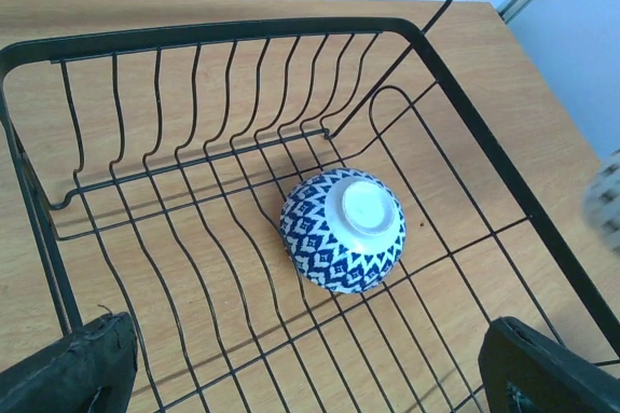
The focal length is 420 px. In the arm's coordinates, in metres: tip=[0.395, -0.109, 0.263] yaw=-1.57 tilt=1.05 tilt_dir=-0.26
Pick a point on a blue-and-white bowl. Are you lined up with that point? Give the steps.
Blue-and-white bowl: pixel (343, 228)
Where the gripper would land, going straight down: (162, 405)
Error right in the image ≈ 0.108 m
Error up in the image ≈ 0.128 m
Image right, in the arm's axes = (cos(yaw), sin(yaw)) = (cos(-1.57), sin(-1.57)) = (0.001, -1.000)
Image up, in the arm's axes = (-sin(yaw), cos(yaw)) = (1.000, 0.001)
Move = error right · image right + error up · image up = 0.108 · (0.001, -1.000) + 0.128 · (1.000, 0.001) = (0.128, -0.108) m
New position = tip + move = (0.395, -0.109) + (0.128, -0.108) = (0.523, -0.217) m
Distance to move = √(0.128² + (-0.108)²) = 0.167 m
Lined up (within 0.02 m)? 0.167 ≥ 0.02, so no
